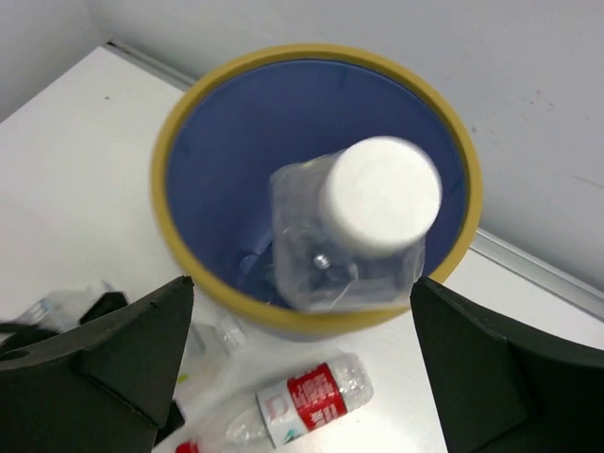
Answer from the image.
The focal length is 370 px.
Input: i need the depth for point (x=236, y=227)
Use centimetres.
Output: 45.7
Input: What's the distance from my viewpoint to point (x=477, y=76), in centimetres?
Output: 42.0
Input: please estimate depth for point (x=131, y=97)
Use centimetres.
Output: 65.1
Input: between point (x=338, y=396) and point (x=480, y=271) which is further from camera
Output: point (x=480, y=271)
